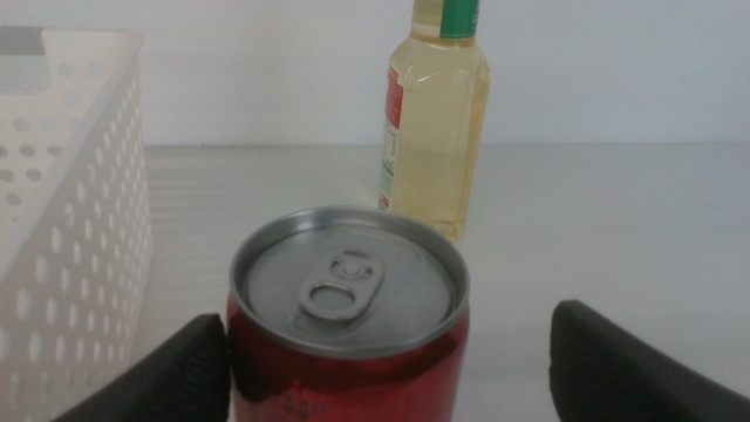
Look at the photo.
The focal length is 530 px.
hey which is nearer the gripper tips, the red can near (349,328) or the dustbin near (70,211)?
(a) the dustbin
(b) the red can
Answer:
(b) the red can
